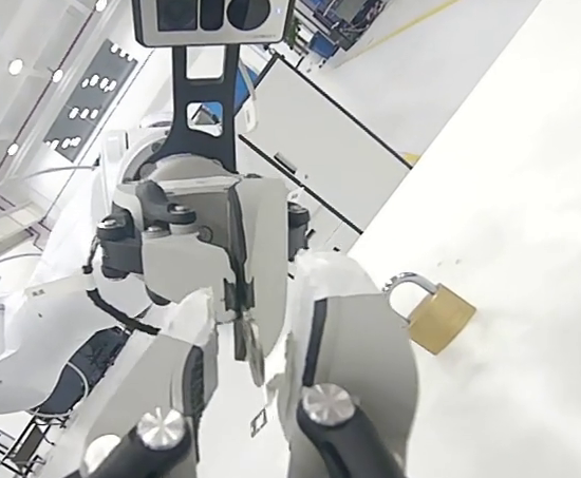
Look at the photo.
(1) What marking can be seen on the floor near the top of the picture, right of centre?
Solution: There is a yellow line on the floor.
(2) Which object has the greater depth, point x=41, y=110 or point x=315, y=272?
Solution: point x=41, y=110
(3) As seen in the photo, which lies farther from the camera: the point at pixel x=250, y=336 or the brass padlock at pixel x=442, y=318?
Solution: brass padlock
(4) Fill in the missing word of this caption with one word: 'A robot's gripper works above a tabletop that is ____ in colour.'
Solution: White
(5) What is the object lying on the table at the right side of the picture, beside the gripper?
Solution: It is a padlock with a gold-coloured body.
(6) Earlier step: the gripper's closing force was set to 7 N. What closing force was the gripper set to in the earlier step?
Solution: 7 N
